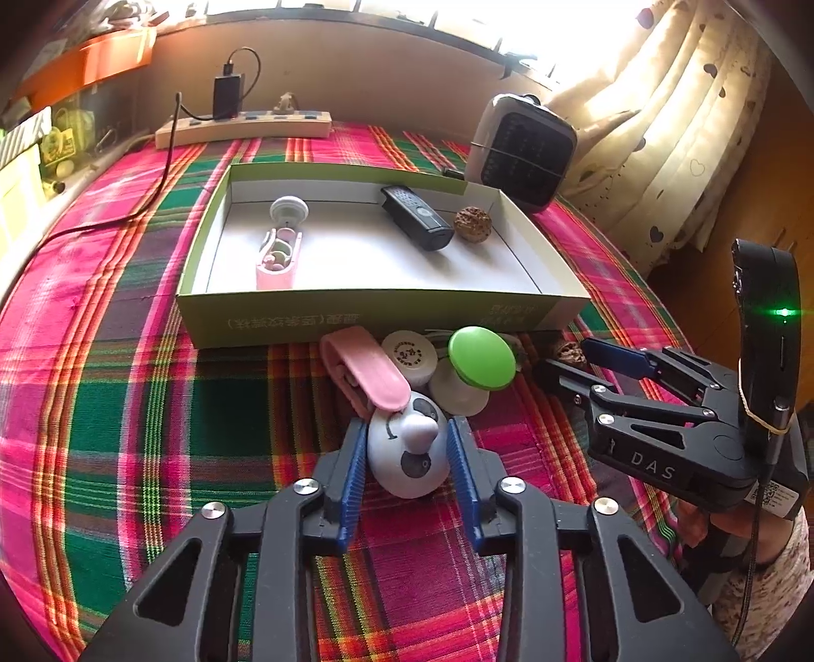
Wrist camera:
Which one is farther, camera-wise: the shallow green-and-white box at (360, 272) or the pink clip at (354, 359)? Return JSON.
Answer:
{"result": "shallow green-and-white box"}
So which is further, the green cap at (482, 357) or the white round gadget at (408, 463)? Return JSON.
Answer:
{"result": "green cap"}
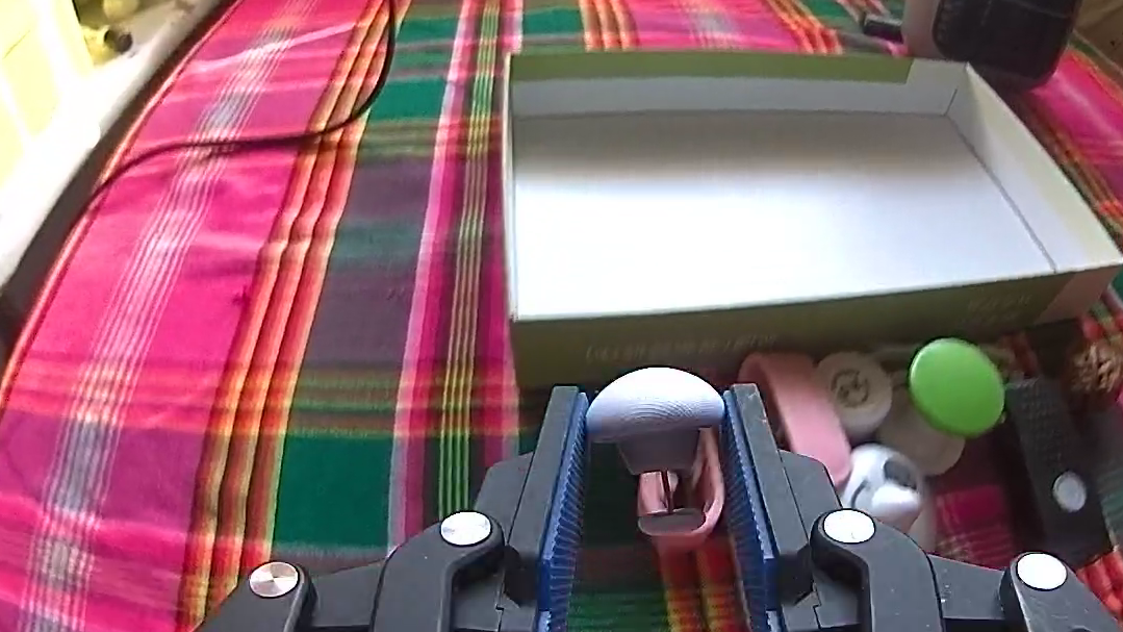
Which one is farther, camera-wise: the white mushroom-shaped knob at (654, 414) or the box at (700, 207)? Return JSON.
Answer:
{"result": "box"}
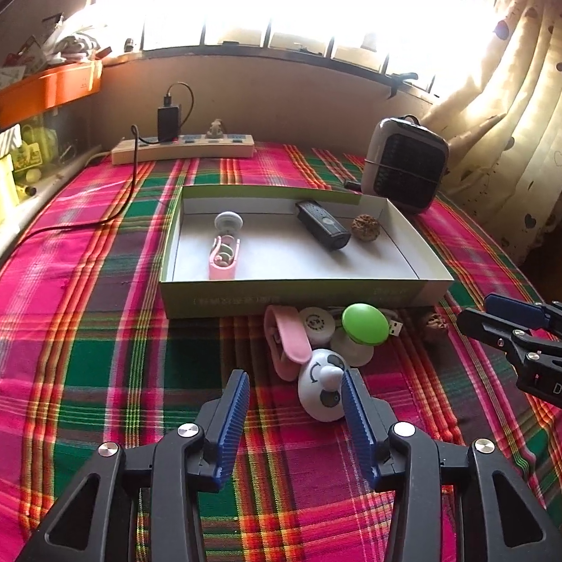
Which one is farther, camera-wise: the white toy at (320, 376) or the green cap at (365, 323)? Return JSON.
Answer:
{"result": "green cap"}
